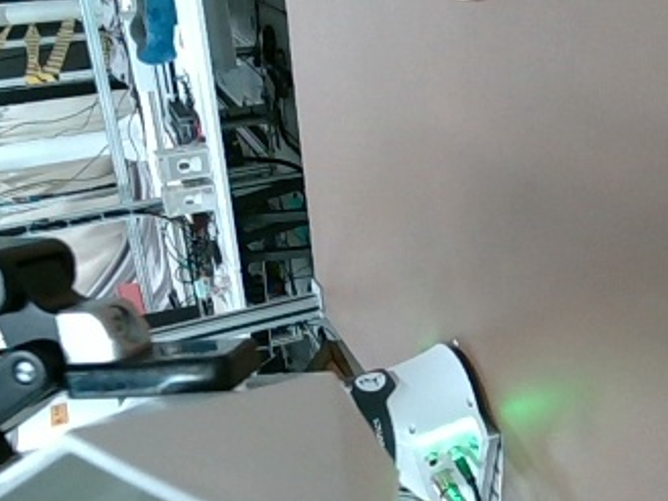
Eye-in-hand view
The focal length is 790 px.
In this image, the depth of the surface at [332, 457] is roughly 16.4 centimetres.
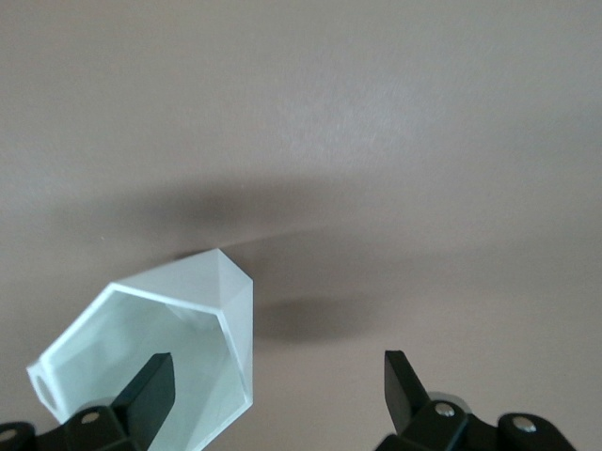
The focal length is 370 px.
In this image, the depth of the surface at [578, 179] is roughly 24.0 centimetres.
